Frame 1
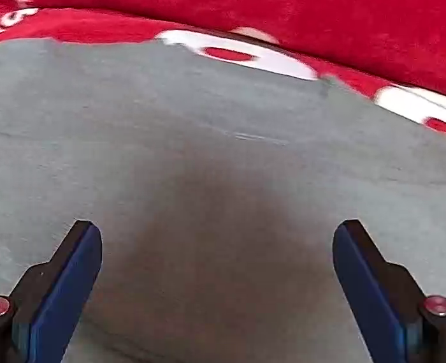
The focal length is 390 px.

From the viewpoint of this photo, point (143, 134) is 0.240 metres away.
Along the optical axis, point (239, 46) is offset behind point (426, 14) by 0.087 metres.
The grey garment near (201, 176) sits 0.221 metres from the camera.
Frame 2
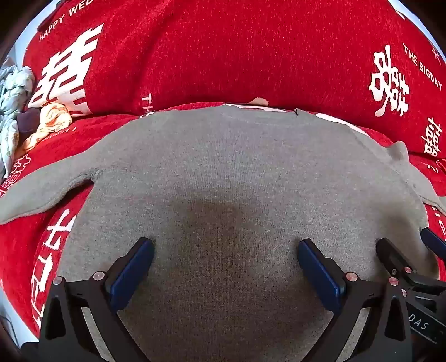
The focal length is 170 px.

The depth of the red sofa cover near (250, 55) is 0.222 metres.
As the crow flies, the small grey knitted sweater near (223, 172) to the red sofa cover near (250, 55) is 0.222 metres.
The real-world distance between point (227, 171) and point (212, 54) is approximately 0.227 metres.
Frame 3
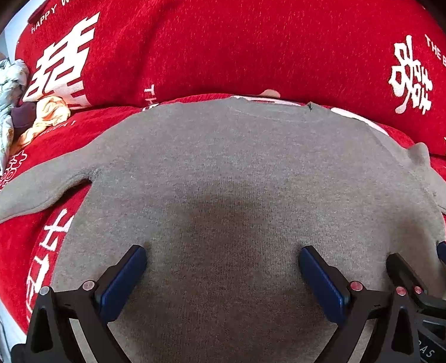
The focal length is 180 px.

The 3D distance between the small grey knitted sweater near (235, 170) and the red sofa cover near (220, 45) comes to 0.223 metres.
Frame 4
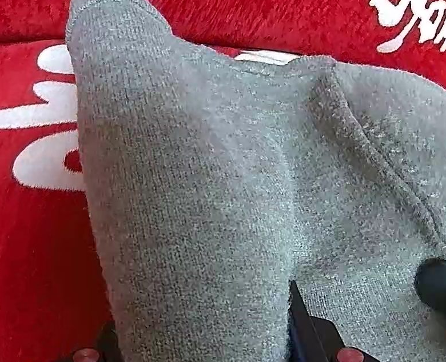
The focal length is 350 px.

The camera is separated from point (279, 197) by 0.127 metres.
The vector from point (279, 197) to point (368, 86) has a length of 0.092 metres.
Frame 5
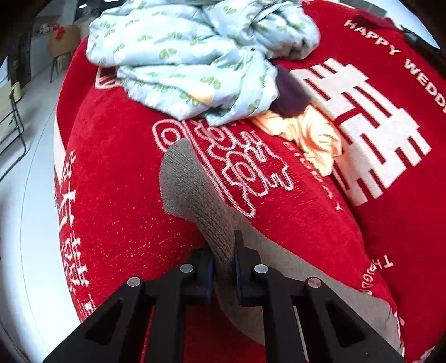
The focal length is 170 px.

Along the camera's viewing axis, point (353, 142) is 0.280 metres out.
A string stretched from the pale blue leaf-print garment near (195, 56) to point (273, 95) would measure 0.161 metres.
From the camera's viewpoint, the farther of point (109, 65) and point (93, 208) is point (109, 65).
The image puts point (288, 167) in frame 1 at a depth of 0.235 metres.
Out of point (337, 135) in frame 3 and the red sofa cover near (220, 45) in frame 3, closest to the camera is point (337, 135) in frame 3.
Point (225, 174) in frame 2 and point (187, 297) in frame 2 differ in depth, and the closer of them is point (187, 297) in frame 2.
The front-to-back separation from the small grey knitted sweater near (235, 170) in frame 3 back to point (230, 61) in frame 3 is 0.094 metres.
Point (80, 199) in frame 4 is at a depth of 0.221 metres.
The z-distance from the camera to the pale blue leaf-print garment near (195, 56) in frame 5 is 0.243 metres.
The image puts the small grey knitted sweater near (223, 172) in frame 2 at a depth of 0.161 metres.
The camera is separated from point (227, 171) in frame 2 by 0.163 metres.
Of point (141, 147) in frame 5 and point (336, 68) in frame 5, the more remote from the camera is point (336, 68) in frame 5.
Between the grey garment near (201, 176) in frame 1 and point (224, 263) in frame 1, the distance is 0.055 metres.
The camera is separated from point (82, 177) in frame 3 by 0.170 metres.
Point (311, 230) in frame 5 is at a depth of 0.220 metres.
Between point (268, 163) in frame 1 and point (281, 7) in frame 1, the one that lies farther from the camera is point (281, 7) in frame 1.
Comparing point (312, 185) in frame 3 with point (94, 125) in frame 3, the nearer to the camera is point (312, 185) in frame 3.
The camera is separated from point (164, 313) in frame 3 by 0.088 metres.
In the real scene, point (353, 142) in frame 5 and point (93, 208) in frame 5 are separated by 0.450 metres, point to point.
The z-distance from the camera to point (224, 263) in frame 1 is 0.189 metres.
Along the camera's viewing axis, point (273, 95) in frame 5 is 0.264 metres out.
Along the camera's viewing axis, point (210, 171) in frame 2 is 0.162 metres out.
